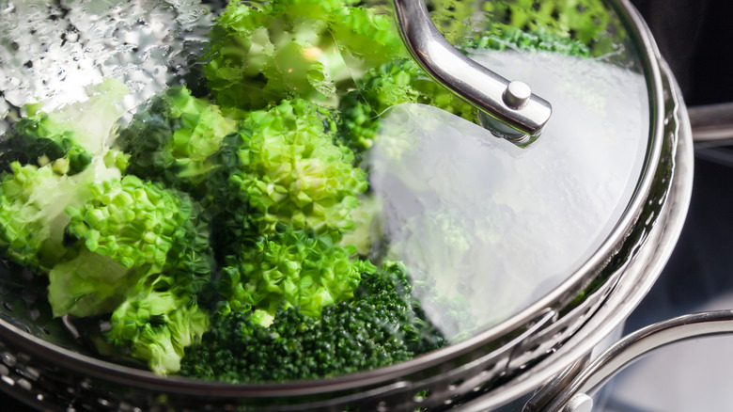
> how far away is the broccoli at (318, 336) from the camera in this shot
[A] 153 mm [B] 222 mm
[B] 222 mm
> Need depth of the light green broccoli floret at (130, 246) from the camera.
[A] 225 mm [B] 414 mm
[A] 225 mm
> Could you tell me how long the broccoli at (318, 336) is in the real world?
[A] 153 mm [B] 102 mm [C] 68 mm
[C] 68 mm
